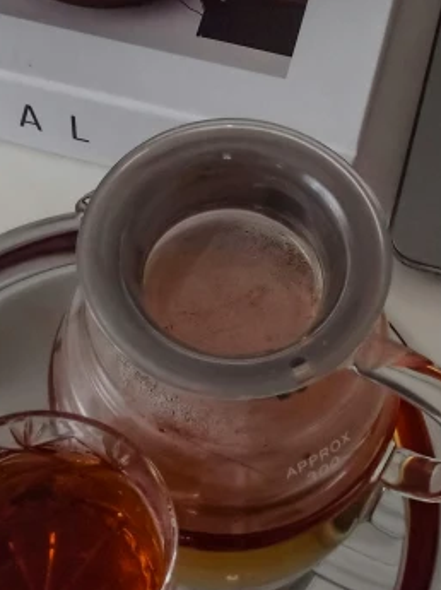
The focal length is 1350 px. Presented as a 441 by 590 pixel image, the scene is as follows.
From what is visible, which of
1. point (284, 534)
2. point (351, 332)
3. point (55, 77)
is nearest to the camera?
point (351, 332)

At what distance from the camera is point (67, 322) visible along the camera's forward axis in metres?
0.40

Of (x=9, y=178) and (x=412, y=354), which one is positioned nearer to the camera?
(x=412, y=354)

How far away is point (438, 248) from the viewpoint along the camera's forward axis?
47 cm

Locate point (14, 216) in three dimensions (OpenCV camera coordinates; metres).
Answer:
(-0.08, -0.03, 0.49)

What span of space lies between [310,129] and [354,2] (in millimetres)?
56

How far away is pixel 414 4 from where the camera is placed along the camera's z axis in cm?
53

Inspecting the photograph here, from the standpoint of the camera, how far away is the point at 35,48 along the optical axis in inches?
18.5

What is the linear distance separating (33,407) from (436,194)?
0.16m

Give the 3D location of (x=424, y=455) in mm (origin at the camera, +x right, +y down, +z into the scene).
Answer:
(62, 48, 413)

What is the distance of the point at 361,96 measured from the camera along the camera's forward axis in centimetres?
47

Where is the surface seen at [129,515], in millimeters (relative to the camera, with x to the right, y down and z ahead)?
(-26, 62, 392)

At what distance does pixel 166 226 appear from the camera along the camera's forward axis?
0.36m

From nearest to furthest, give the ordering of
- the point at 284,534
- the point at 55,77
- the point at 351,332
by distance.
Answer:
the point at 351,332, the point at 284,534, the point at 55,77

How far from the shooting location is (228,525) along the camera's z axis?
0.38 metres

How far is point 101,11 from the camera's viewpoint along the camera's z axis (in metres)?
0.48

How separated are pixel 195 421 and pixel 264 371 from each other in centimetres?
4

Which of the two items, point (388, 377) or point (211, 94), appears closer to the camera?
point (388, 377)

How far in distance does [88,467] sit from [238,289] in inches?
2.7

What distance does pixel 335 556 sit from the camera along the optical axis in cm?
44

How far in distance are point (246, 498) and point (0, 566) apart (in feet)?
0.26

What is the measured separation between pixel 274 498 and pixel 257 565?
0.13ft
